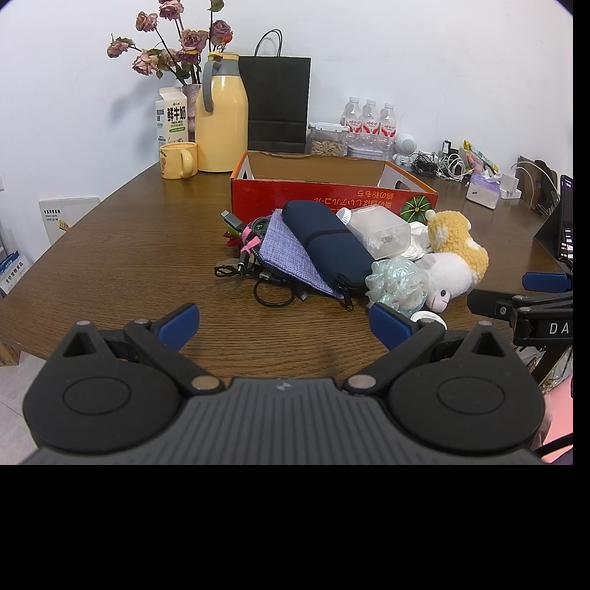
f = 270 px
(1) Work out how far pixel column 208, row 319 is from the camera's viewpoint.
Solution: Roughly 9 inches.
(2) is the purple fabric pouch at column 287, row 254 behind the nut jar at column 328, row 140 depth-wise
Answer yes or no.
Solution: no
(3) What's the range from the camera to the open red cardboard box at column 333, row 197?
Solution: Close to 15 inches.
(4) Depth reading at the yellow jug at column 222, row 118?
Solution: It's 23 inches away.
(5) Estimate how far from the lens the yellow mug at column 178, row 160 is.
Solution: Estimated at 22 inches.
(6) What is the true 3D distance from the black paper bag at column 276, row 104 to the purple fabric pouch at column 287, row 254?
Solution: 23 inches
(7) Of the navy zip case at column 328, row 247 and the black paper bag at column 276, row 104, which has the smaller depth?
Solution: The navy zip case is nearer.
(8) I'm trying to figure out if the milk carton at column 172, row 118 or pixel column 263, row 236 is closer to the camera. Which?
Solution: Pixel column 263, row 236 is closer to the camera.
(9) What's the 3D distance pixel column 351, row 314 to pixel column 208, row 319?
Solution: 5 inches
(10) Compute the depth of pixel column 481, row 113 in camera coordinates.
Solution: About 31 inches.
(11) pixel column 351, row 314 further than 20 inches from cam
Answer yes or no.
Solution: no
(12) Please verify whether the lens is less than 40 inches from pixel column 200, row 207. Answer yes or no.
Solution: yes
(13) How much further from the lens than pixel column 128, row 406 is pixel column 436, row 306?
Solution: That's about 8 inches.
